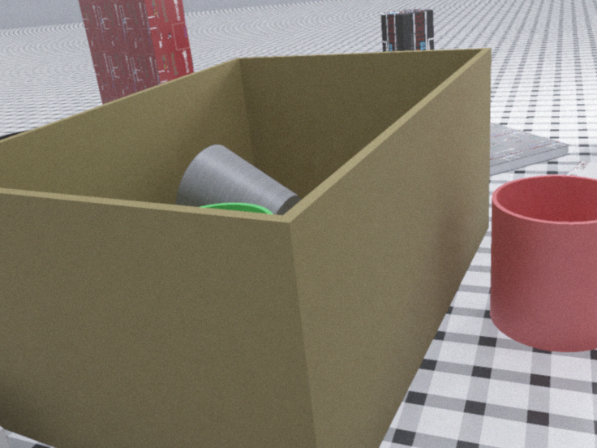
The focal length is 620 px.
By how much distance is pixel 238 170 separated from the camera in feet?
1.601

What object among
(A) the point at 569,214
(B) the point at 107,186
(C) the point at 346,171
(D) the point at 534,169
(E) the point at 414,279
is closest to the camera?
(C) the point at 346,171

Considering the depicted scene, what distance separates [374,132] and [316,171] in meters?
0.081

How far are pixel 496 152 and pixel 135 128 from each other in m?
0.454

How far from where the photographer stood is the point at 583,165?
2.373 feet

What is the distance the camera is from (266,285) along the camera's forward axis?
9.69 inches

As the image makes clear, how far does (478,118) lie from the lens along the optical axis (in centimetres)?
51.0

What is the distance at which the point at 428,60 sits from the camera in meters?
0.556

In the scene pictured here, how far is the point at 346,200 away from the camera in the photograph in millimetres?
276

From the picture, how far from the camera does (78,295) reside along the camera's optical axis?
1.003 ft

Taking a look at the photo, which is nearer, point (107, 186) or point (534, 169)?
point (107, 186)

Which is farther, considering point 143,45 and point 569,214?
point 143,45

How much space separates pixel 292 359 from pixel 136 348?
89 millimetres

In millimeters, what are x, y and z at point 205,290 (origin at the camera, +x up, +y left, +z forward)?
(-29, 40, 263)

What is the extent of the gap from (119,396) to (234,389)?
8.0 cm

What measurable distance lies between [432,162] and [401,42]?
320 millimetres

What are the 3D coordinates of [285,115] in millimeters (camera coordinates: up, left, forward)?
(113, 14, 646)

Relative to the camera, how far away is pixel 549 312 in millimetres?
405

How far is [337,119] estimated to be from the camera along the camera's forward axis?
62.0 centimetres

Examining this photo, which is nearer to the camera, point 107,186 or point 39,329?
point 39,329

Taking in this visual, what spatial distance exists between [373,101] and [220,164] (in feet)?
0.609

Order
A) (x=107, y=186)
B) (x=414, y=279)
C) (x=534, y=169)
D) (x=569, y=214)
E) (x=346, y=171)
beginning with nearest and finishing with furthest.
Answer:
(x=346, y=171) → (x=414, y=279) → (x=569, y=214) → (x=107, y=186) → (x=534, y=169)

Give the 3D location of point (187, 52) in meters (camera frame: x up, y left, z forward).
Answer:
(0.219, 0.141, 0.785)
